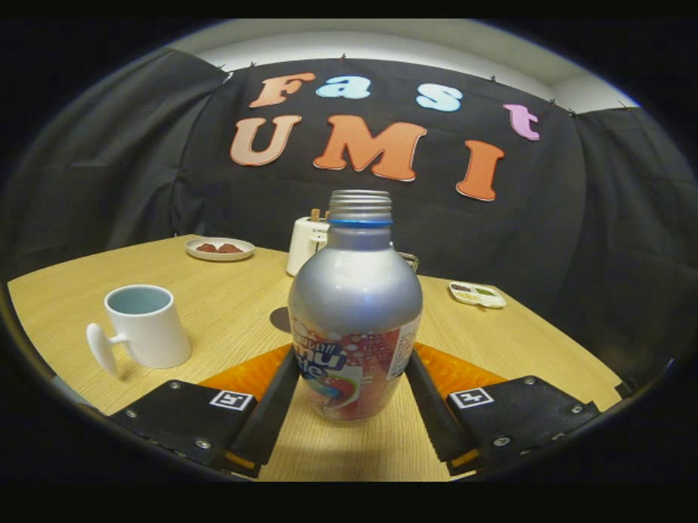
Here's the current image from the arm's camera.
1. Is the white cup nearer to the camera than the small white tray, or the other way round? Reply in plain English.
Closer: the white cup
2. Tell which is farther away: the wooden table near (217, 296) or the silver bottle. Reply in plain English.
The wooden table is the more distant one.
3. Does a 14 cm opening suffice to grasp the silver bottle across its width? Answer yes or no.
Yes
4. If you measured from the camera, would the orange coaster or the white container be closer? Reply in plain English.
Closer: the orange coaster
